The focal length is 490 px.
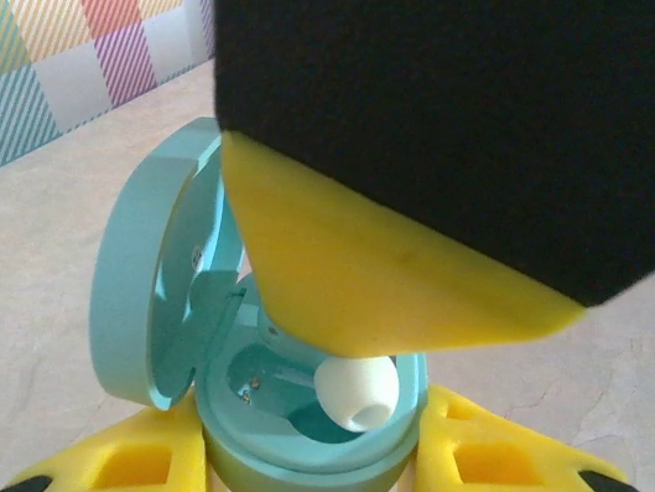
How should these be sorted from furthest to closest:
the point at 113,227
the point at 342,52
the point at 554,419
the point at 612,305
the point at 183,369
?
the point at 612,305 > the point at 554,419 > the point at 183,369 > the point at 113,227 > the point at 342,52

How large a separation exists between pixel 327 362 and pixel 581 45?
0.05 m

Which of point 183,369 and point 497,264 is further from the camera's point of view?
point 183,369

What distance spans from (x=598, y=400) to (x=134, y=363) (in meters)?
0.33

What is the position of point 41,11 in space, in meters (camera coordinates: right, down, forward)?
(-0.319, -0.261, 0.521)

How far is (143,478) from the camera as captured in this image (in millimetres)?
69

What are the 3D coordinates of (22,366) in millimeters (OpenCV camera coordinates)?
(-206, 81, 320)

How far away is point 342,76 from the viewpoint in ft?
0.12

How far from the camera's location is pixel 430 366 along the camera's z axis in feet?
1.08

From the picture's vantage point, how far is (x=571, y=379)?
323 mm

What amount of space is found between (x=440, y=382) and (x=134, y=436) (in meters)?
0.28

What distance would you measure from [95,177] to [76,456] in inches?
19.13

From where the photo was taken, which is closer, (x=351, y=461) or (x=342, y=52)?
(x=342, y=52)

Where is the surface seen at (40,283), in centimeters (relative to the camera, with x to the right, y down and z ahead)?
(-23.0, 3.0, 37.8)

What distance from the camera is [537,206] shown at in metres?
0.04

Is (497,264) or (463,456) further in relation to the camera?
(463,456)

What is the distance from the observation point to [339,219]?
42 millimetres

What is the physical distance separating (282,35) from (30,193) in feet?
1.72

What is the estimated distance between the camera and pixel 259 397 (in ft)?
0.26

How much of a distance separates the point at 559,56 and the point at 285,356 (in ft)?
0.20

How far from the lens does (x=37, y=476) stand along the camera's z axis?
61mm

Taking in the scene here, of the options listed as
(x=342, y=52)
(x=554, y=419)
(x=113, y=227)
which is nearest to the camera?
(x=342, y=52)

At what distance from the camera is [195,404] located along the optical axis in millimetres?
77
